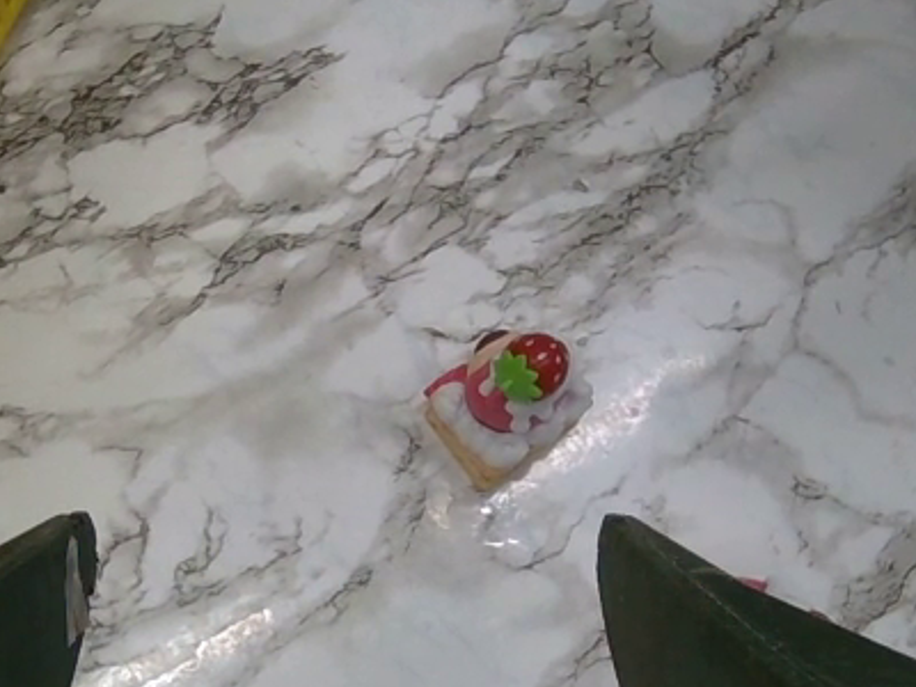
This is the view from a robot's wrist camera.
Operator: Report the depth value at the strawberry cake toy. Measure in millimetres.
Robot: 290 mm.
Operator: Sideways adjustment for the strawberry cake toy, in millimetres?
Robot: Right by 46 mm.
